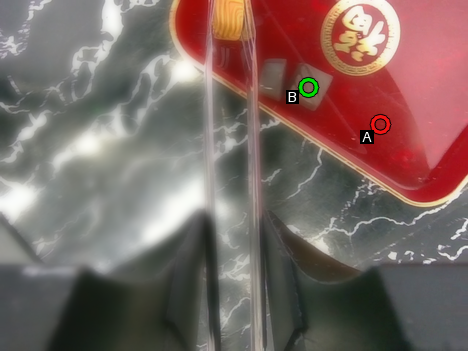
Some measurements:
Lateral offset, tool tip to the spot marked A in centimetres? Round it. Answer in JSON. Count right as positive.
{"right_cm": 11}
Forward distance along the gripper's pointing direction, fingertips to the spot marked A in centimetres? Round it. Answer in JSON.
{"estimate_cm": 9}
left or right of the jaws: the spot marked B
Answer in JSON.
{"estimate": "right"}
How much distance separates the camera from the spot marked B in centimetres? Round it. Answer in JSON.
{"estimate_cm": 20}
